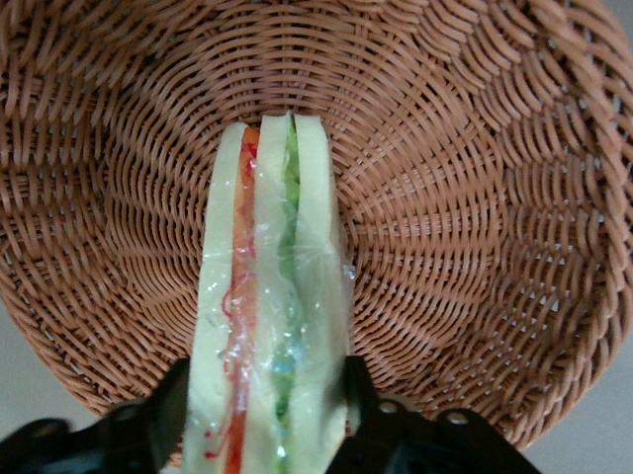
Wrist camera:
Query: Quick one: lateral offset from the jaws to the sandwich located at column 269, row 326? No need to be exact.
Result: Left 6 mm
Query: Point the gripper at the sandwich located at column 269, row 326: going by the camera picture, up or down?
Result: Up
